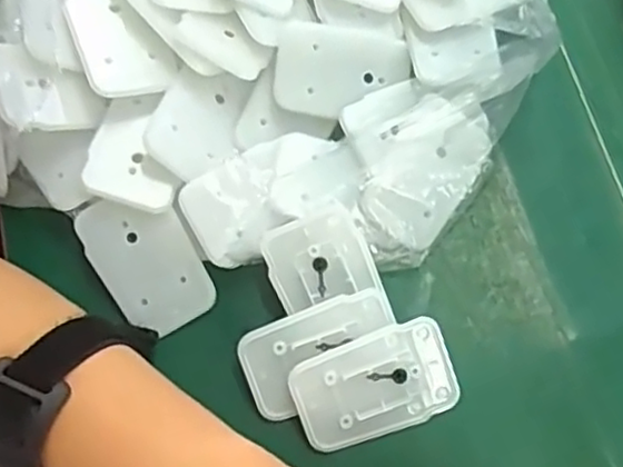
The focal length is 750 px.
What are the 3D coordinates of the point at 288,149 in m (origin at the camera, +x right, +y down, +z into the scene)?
(-0.011, -0.040, 0.357)

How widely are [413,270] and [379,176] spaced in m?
0.047

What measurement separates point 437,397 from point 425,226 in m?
0.079

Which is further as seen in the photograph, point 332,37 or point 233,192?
point 332,37

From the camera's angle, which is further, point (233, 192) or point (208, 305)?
point (208, 305)

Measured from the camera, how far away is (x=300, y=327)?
328 mm

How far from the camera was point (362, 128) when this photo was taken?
0.355 metres

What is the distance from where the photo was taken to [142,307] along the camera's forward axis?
347mm

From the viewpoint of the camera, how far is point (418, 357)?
0.326m

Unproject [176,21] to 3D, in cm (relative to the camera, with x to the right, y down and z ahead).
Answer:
(-6.2, -9.8, 34.6)

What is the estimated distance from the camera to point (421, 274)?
0.353 metres

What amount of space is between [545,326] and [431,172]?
88 millimetres

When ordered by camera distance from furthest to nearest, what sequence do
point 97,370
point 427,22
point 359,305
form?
1. point 427,22
2. point 359,305
3. point 97,370

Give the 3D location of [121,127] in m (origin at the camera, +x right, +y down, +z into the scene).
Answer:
(-0.090, -0.050, 0.355)

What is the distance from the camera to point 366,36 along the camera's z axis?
0.364 m

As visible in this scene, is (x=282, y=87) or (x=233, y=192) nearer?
(x=233, y=192)

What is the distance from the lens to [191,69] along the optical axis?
0.350 metres

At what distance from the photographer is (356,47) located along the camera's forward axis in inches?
14.28

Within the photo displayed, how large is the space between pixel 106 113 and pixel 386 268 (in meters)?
0.151

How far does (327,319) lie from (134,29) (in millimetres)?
162

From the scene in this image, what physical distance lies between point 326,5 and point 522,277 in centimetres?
15.8

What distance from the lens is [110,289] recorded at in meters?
0.349

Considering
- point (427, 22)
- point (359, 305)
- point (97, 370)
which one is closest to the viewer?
point (97, 370)
